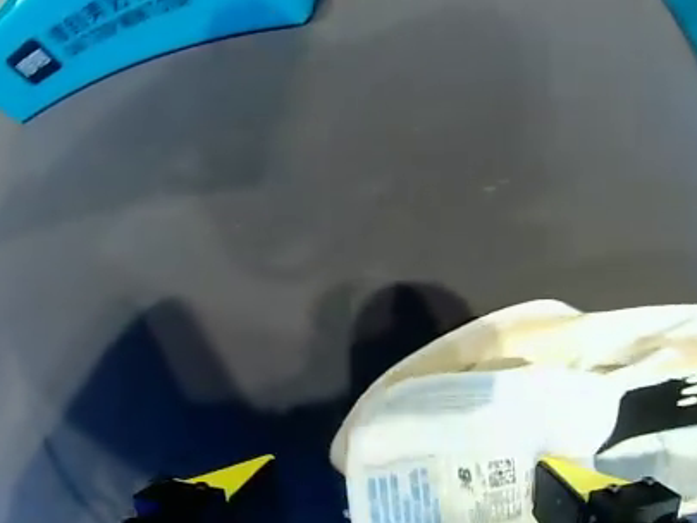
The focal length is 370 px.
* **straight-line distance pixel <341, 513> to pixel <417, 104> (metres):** 0.251
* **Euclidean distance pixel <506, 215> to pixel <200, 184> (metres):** 0.188
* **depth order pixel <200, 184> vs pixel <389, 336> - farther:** pixel <200, 184>
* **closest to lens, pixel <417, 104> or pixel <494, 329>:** pixel <494, 329>
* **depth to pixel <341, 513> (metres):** 0.169
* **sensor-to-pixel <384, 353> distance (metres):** 0.186
